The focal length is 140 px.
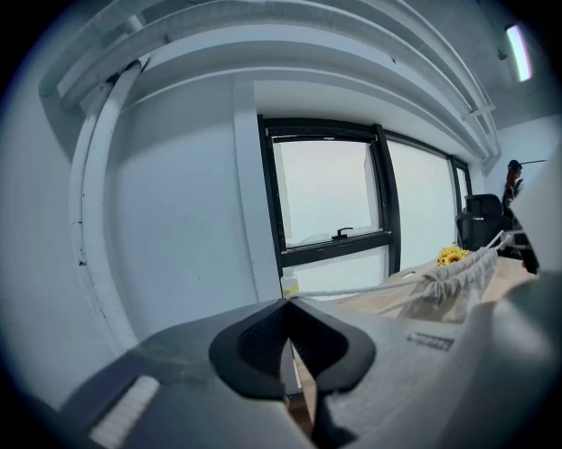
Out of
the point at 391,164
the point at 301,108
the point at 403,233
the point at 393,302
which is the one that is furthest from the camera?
the point at 403,233

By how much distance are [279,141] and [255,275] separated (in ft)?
2.520

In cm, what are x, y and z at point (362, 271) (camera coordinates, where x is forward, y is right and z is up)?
(91.9, 62.6, -35.9)

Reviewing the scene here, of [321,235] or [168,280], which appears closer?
[168,280]

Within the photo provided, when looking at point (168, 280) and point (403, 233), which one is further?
point (403, 233)

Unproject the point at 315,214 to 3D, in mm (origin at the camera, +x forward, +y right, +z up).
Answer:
(886, 231, 66)

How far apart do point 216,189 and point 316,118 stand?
834 mm

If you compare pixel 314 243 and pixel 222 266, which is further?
pixel 314 243

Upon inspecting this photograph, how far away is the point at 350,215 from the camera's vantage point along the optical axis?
91.5 centimetres

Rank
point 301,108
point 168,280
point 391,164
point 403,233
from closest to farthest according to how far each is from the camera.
point 168,280 < point 301,108 < point 391,164 < point 403,233

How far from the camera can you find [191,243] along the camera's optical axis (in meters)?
0.474

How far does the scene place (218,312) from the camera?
0.489 metres

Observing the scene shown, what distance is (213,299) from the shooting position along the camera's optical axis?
1.597 ft

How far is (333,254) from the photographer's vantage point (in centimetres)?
84.2

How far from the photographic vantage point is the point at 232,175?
48.0cm

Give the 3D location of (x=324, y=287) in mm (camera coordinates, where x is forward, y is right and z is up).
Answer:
(885, 309, -447)

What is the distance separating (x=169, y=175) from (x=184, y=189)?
0.103m

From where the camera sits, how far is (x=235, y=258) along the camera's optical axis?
1.607 ft

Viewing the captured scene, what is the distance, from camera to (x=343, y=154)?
0.886 m

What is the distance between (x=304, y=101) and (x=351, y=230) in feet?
2.934

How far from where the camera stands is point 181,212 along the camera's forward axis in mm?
466

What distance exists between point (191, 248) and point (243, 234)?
0.223 m

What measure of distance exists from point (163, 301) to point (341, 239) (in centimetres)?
106.9
